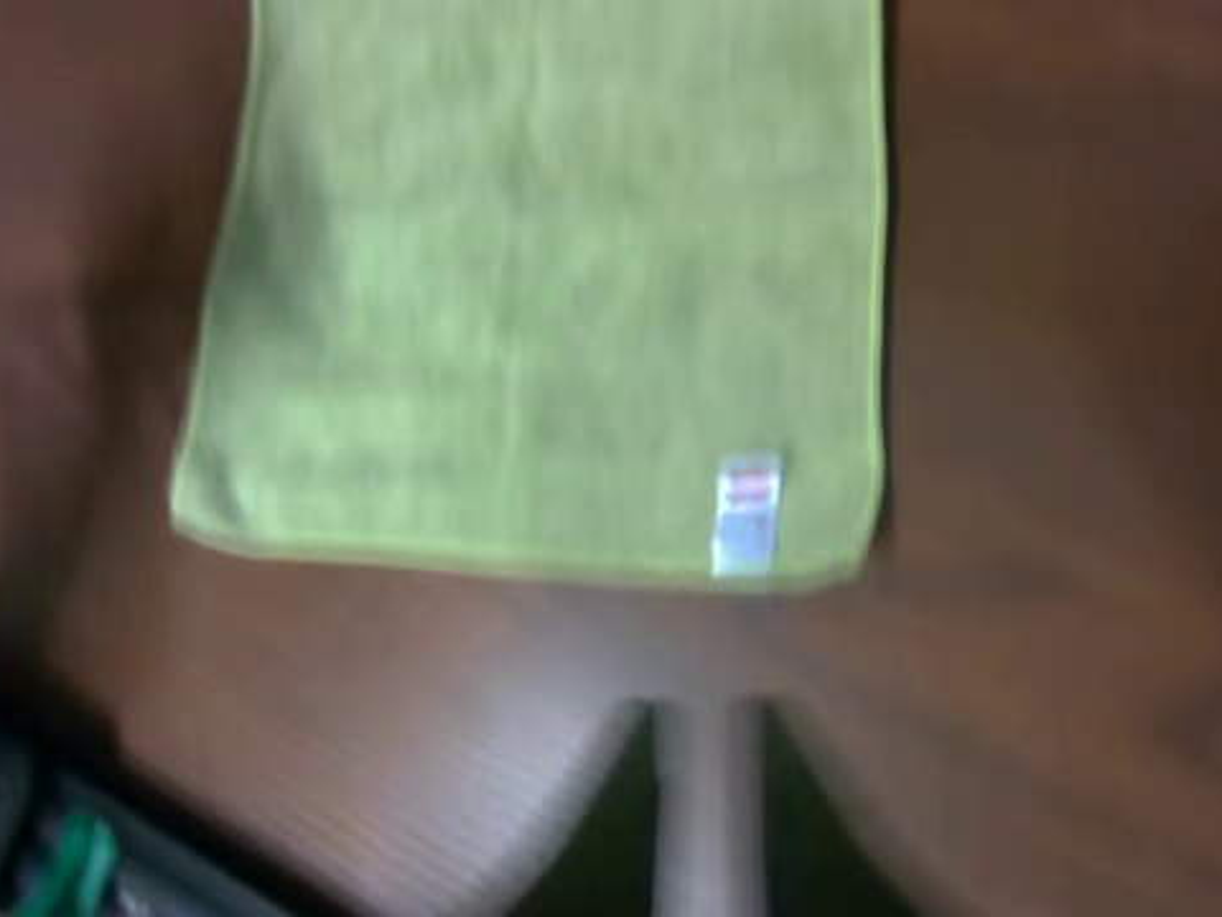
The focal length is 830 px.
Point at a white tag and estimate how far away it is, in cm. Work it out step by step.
Position in the image: (752, 472)
Edge pixels: (742, 573), (751, 456)
Span in pixels = sqrt((751 - 742)^2 + (573 - 456)^2) = 117 px
Physical span ≈ 4.2 cm
Distance = focal length * physical span / span in pixels = 830 * 4.2 / 117 = 29.8 cm
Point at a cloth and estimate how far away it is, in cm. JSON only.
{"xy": [543, 289], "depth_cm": 33.8}
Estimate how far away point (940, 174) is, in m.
0.304
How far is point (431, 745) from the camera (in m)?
0.313
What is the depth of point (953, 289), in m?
0.294
